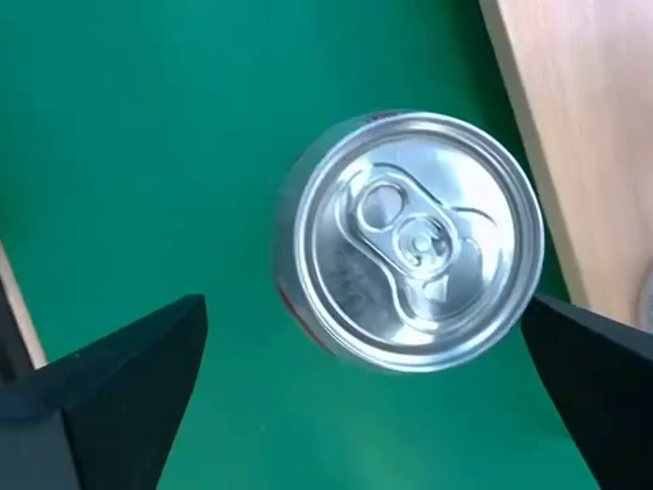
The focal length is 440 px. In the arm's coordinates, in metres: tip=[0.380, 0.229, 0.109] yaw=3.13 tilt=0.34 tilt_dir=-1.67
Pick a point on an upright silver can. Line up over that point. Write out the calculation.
Upright silver can: pixel (408, 241)
Going straight down, the gripper lands at: (374, 316)
Gap right in the image ~ 0.009 m
Gap up in the image ~ 0.020 m
Image right, in the arm's axes = (cos(yaw), sin(yaw)) = (cos(3.13), sin(3.13)) = (-1.000, 0.012)
Image up, in the arm's axes = (-sin(yaw), cos(yaw)) = (-0.012, -1.000)
Move = gap right * image right + gap up * image up = 0.009 * (-1.000, 0.012) + 0.020 * (-0.012, -1.000) = (-0.009, -0.020) m
New position = tip + move = (0.380, 0.229) + (-0.009, -0.020) = (0.371, 0.209) m
Length of the move = sqrt((-0.009)**2 + (-0.020)**2) = 0.022 m
Lined up already (within 0.02 m)? 0.022 >= 0.02, so no
